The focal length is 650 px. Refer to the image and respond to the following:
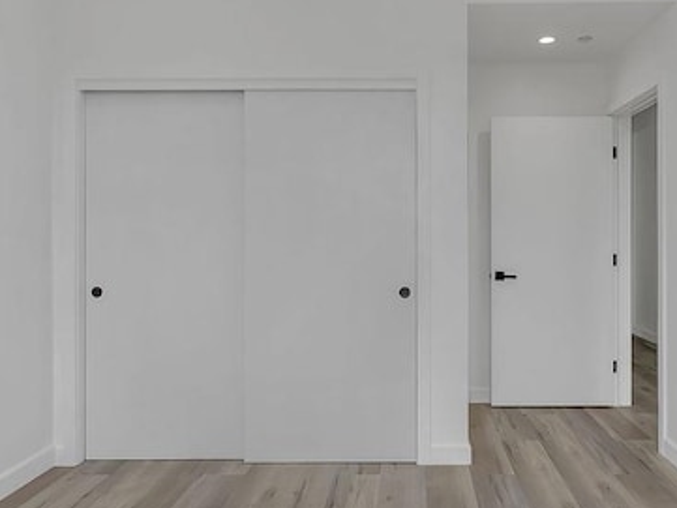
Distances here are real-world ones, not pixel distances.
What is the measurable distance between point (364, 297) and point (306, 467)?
919mm

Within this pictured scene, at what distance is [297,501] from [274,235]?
4.25 feet

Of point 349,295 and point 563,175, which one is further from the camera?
point 563,175

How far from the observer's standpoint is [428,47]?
10.8 feet

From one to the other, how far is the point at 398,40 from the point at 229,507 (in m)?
2.37

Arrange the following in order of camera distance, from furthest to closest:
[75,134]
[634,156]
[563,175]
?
[634,156] → [563,175] → [75,134]

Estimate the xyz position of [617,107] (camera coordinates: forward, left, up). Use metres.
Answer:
(4.09, -1.85, 0.97)

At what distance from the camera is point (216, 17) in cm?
343

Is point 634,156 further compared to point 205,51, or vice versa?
point 634,156

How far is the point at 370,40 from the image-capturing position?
334 centimetres

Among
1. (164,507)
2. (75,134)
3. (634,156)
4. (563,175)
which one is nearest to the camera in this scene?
(164,507)

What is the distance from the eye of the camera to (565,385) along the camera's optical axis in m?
4.29

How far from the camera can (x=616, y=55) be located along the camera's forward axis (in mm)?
4134

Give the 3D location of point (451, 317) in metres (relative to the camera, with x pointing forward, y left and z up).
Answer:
(3.34, -0.59, -0.33)

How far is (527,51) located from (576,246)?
1345 millimetres

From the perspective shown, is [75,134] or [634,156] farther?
[634,156]

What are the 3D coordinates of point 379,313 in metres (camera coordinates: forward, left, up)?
(3.40, -0.22, -0.31)

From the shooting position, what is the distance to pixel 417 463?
3.39 m

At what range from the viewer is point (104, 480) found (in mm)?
3350

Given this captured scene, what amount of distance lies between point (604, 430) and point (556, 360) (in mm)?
615

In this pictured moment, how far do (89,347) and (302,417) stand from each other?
1199 mm

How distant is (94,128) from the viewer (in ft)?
11.8

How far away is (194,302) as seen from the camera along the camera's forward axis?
3.59 m
